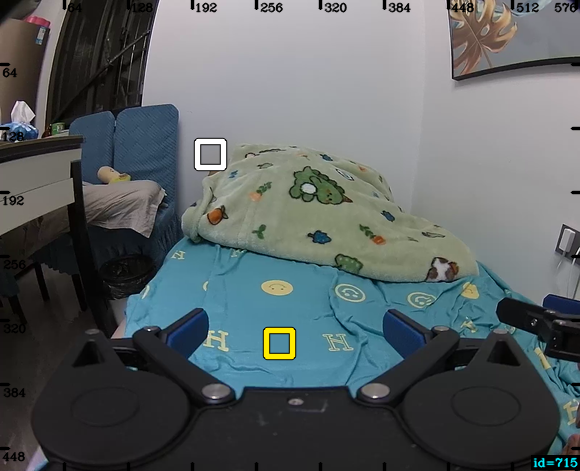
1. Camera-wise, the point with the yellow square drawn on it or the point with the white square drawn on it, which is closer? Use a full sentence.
Of the point with the yellow square drawn on it and the point with the white square drawn on it, the shallower in depth is the point with the yellow square drawn on it.
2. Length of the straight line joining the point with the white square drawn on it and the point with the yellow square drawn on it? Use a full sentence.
A straight line from the point with the white square drawn on it to the point with the yellow square drawn on it would be 1050 mm long.
